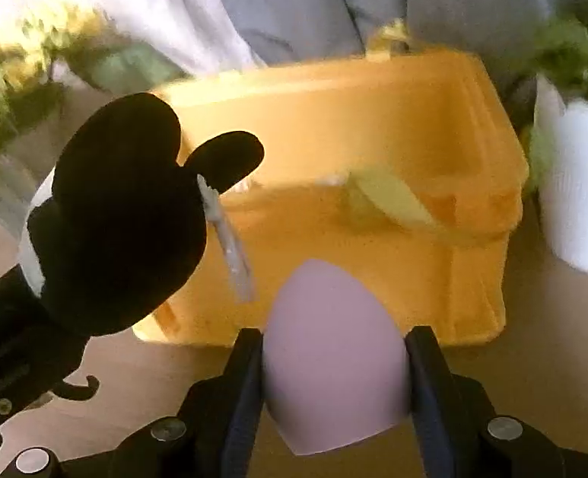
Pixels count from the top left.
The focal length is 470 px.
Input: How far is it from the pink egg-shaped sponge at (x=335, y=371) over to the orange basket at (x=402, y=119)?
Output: 325 mm
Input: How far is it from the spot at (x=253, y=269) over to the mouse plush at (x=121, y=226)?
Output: 191 mm
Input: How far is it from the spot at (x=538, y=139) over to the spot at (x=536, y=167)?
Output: 19 mm
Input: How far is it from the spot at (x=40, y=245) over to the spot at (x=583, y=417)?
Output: 309 mm
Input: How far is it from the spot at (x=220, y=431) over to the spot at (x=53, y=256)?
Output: 64 mm
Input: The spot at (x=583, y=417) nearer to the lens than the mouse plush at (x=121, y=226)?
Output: No
